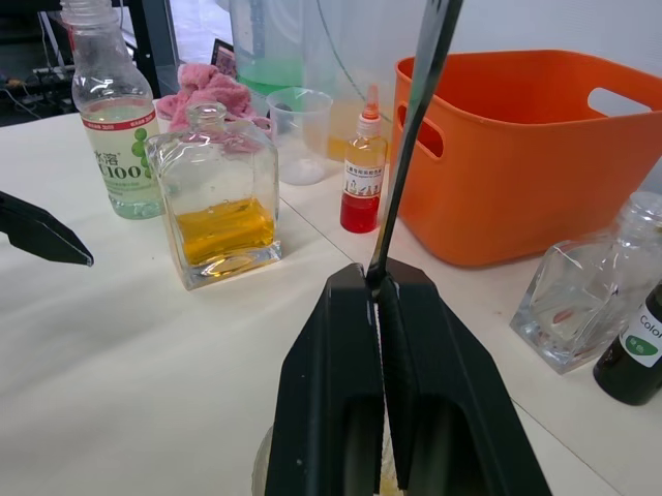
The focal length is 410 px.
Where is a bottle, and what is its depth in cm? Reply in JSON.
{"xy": [111, 92], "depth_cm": 34.6}
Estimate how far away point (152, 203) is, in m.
0.413
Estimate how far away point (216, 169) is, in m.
0.304
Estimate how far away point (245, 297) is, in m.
0.342
